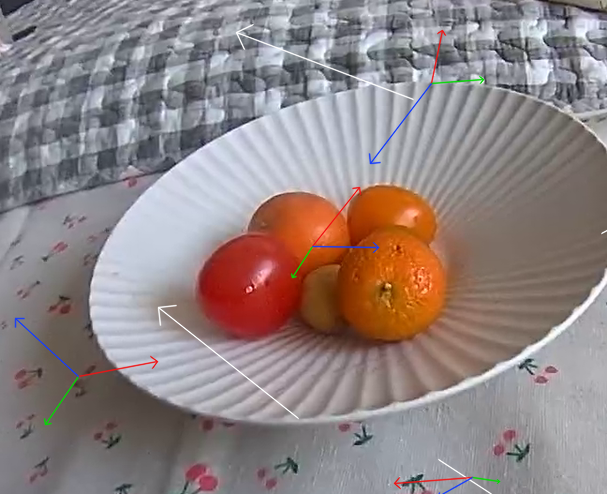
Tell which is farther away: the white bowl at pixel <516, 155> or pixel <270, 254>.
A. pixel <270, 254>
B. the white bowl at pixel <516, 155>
B

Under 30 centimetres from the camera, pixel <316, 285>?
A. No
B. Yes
B

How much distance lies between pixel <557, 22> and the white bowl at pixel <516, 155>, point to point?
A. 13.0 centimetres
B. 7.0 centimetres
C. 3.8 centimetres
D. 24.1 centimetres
A

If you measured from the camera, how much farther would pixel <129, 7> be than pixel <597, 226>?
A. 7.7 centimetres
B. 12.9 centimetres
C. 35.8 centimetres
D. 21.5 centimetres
C

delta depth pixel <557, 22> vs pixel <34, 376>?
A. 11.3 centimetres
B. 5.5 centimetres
B

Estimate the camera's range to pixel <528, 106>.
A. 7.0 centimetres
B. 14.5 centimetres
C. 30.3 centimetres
C

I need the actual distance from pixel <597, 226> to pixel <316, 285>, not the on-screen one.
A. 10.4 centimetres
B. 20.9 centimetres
A

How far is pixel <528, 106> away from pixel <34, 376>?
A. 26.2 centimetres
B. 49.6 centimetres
A

